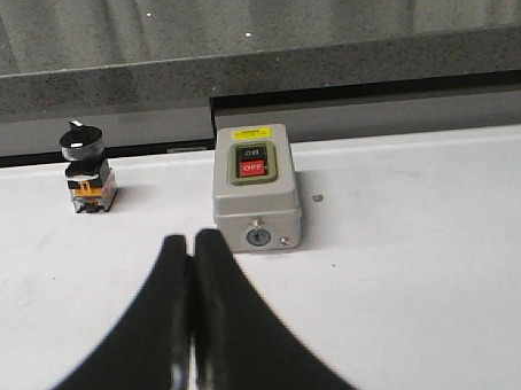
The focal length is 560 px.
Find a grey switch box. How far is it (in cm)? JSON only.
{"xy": [257, 213], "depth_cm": 38.2}
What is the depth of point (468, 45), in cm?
46.9
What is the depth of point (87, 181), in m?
0.46
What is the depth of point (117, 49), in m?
0.55
